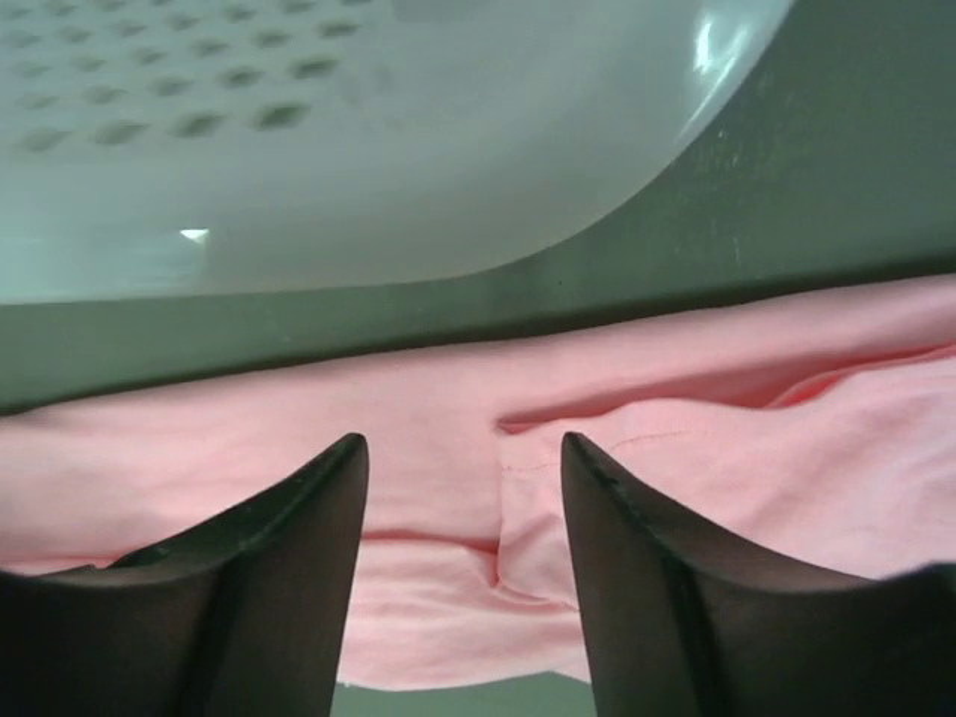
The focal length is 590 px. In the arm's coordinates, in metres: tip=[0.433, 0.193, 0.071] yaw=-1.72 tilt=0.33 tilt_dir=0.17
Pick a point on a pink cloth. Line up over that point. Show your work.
Pink cloth: pixel (795, 417)
Going straight down, the gripper lands at: (480, 348)
Error right in the image ≈ 0.104 m
Error up in the image ≈ -0.019 m
Image right, in the arm's axes = (cos(yaw), sin(yaw)) = (cos(-1.72), sin(-1.72)) = (-0.149, -0.989)
Image up, in the arm's axes = (-sin(yaw), cos(yaw)) = (0.989, -0.149)
Move = error right * image right + error up * image up = 0.104 * (-0.149, -0.989) + (-0.019) * (0.989, -0.149) = (-0.034, -0.100) m
Target = tip + move = (0.433, 0.193) + (-0.034, -0.100) = (0.399, 0.093) m
Length of the move = sqrt((-0.034)^2 + (-0.100)^2) = 0.106 m
Already lined up (within 0.02 m)? 0.106 >= 0.02, so no
